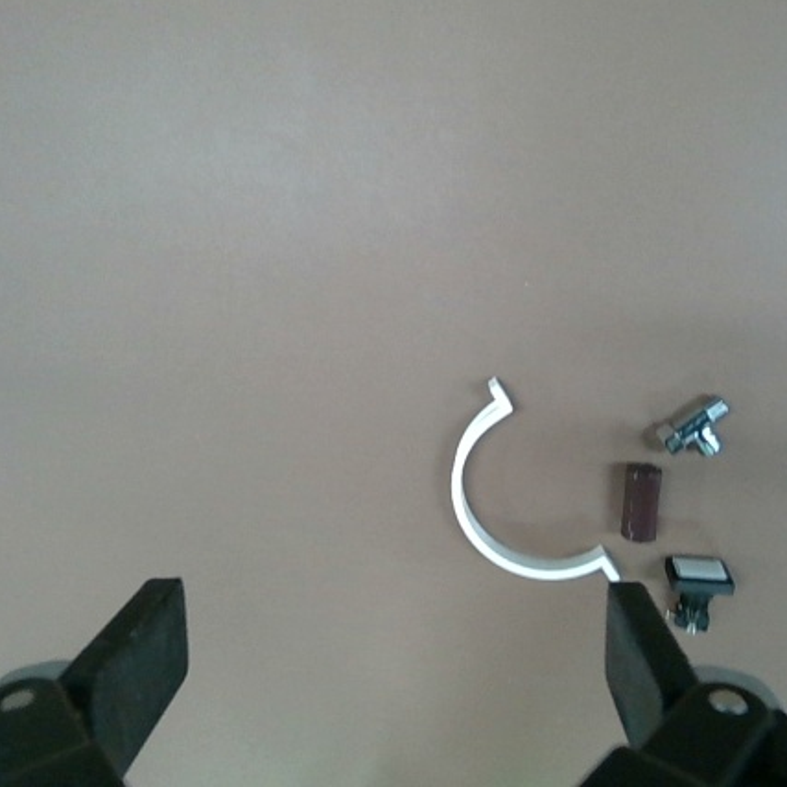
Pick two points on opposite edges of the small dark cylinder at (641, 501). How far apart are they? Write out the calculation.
True span: about 6.5 cm
Edges: (637, 541), (645, 464)
Span in pixels = sqrt((645 - 637)^2 + (541 - 464)^2) = 77 px
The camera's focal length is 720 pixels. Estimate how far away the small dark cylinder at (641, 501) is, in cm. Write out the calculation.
Depth = focal length * true span / span in pixels = 720 * 6.5 / 77 = 60.8 cm
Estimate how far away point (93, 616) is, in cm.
67.1
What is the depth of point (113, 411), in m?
0.635
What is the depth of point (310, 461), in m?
0.628
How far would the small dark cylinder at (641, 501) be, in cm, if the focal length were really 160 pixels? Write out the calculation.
Depth = focal length * true span / span in pixels = 160 * 6.5 / 77 = 13.5 cm
